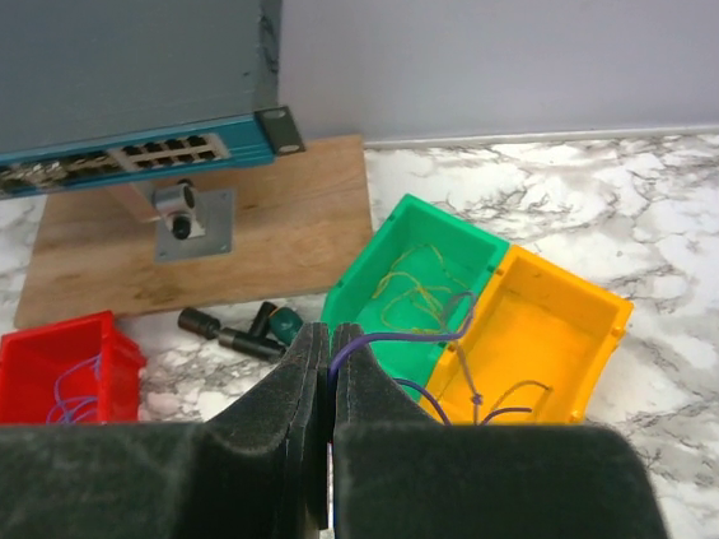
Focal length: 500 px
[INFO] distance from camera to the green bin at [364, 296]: 21.0 in
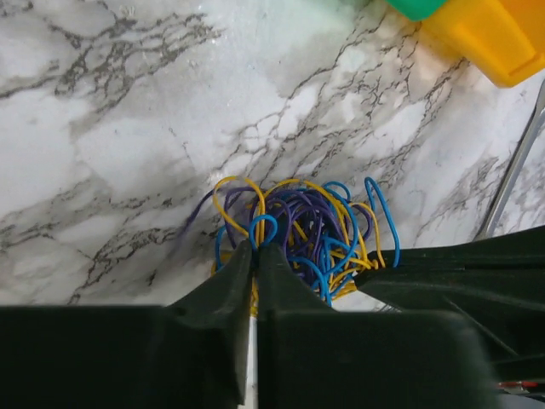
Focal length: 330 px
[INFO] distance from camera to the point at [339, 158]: 8.0 in
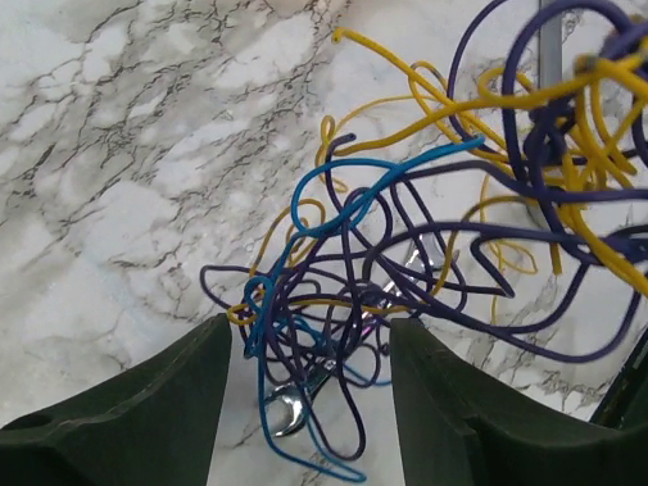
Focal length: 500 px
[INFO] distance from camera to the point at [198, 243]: 9.4 in
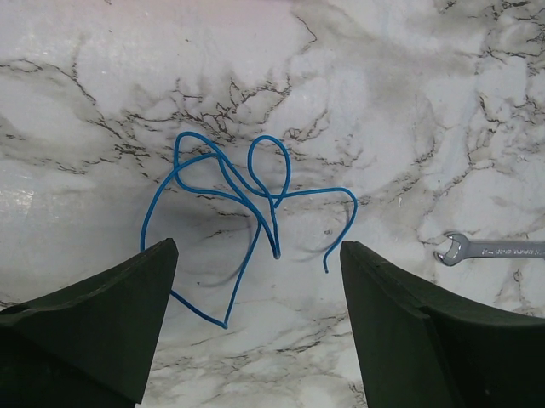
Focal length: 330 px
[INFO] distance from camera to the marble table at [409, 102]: 7.5 in
